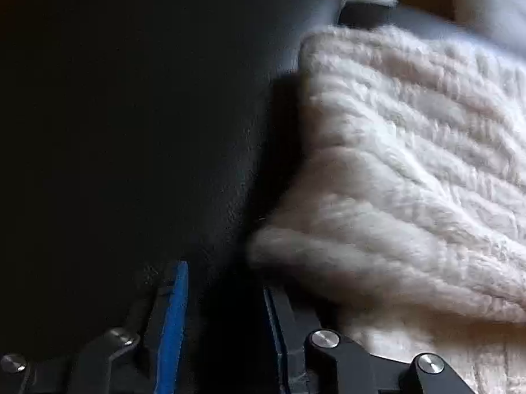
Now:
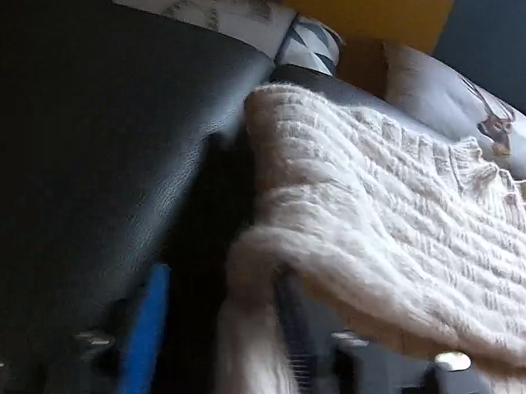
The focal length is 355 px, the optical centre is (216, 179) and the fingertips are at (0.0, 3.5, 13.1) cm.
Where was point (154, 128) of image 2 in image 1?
[213, 91]
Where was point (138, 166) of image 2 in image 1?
[196, 131]
